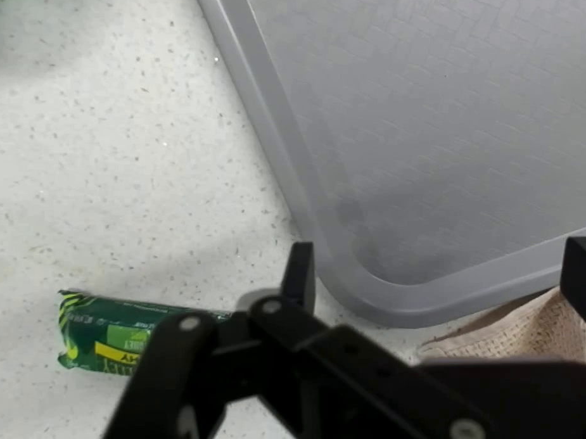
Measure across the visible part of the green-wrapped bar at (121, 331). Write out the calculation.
Real size ≈ 4.3 cm
Endpoints: (115, 374), (126, 300)
Size in the image = √((126 − 115)² + (374 − 300)²) = 75 px
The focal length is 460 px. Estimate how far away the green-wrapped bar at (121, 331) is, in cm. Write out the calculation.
Depth = focal length × real size / size in the image = 460 × 4.3 / 75 = 26.4 cm
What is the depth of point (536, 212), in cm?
26.4
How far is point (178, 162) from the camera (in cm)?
26.2
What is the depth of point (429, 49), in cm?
24.1
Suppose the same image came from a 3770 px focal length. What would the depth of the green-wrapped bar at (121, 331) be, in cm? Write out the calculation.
Depth = focal length × real size / size in the image = 3770 × 4.3 / 75 = 216.1 cm
